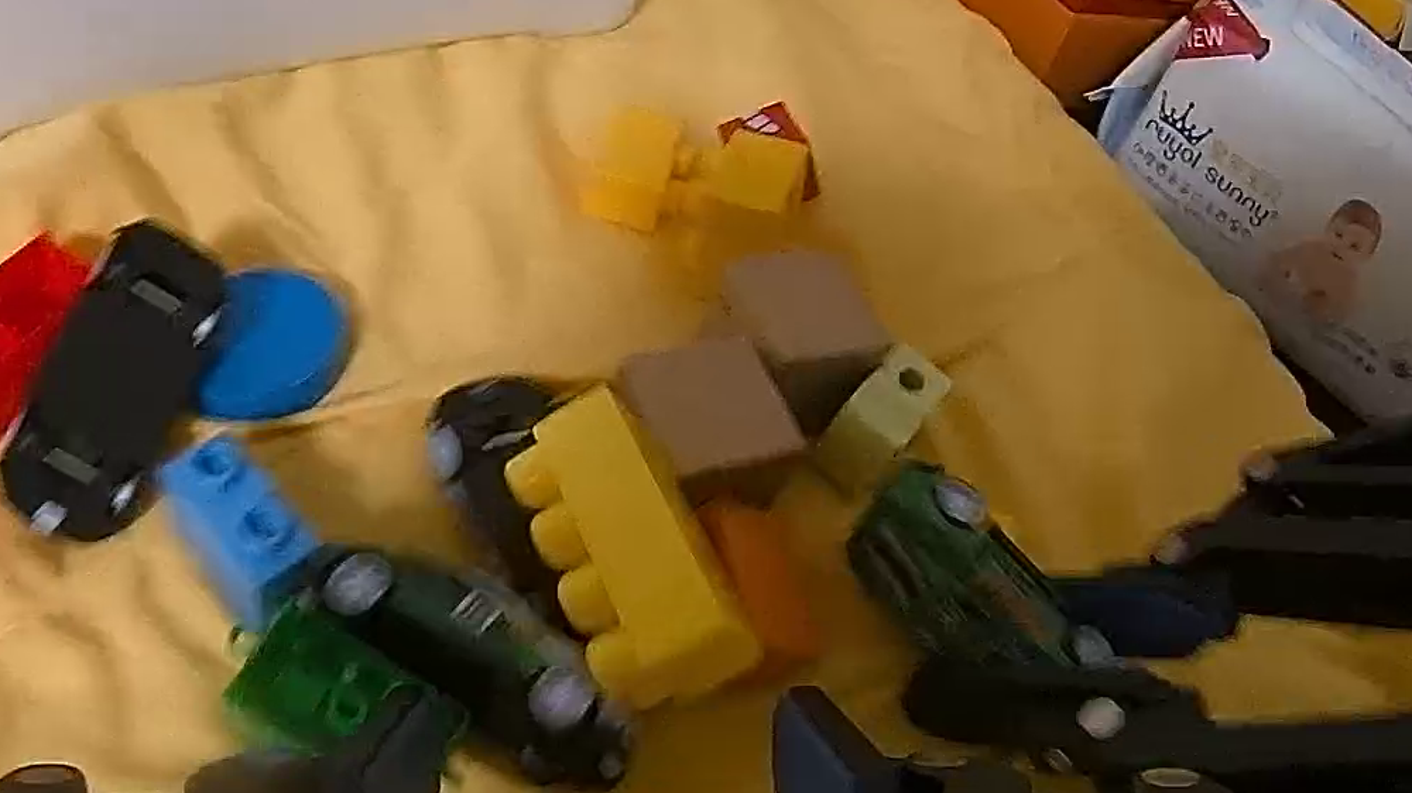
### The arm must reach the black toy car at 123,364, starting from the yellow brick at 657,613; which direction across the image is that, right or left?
Left

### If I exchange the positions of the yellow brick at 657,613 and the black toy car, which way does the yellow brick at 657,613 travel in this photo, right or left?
Left

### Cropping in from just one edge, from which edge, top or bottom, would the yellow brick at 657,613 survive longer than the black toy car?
Top

